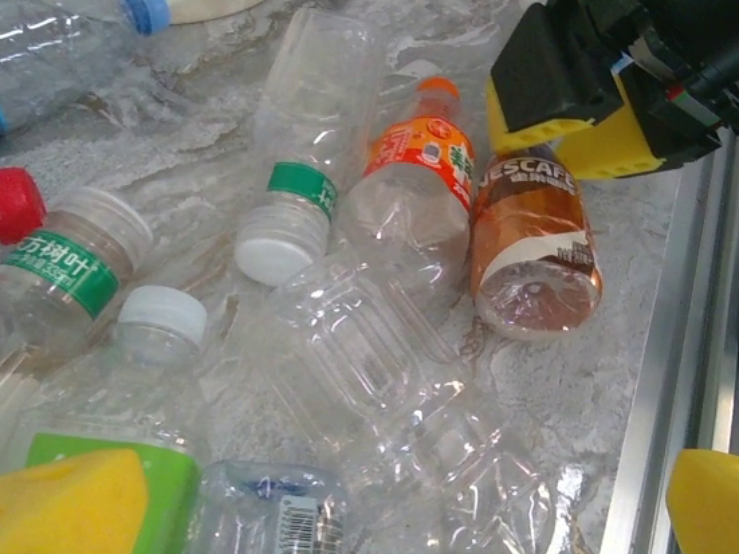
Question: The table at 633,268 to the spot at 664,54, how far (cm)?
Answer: ~14.1 cm

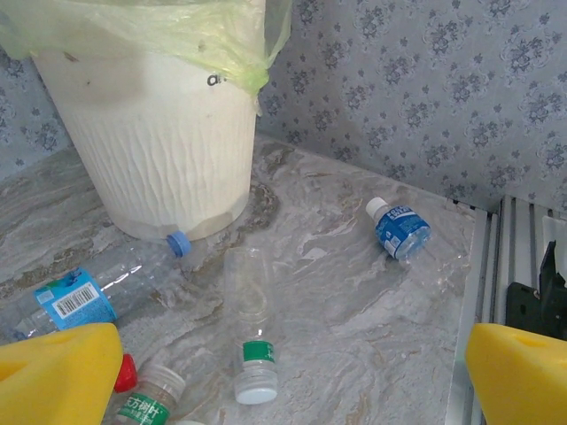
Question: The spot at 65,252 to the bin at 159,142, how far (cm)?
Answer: ~23.1 cm

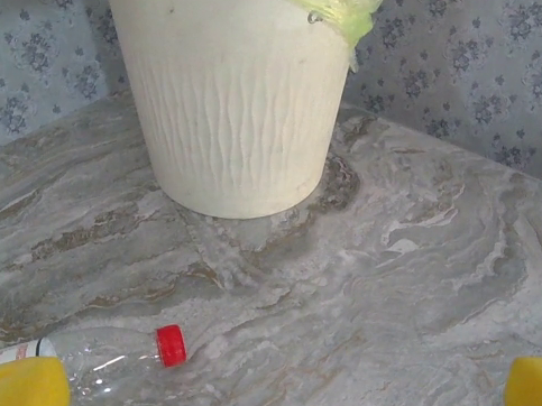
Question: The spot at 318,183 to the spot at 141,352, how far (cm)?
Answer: ~28.7 cm

